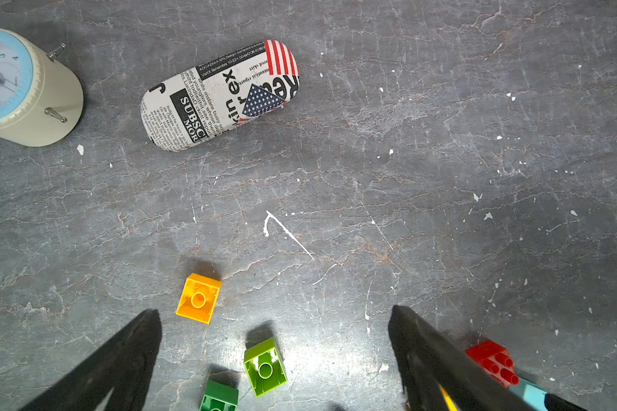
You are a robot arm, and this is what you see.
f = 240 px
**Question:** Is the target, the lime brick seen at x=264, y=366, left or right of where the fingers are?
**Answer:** Left.

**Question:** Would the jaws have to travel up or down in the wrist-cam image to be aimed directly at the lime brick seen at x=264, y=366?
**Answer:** Down.

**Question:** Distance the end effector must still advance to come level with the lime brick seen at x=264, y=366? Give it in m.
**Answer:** 0.067 m.

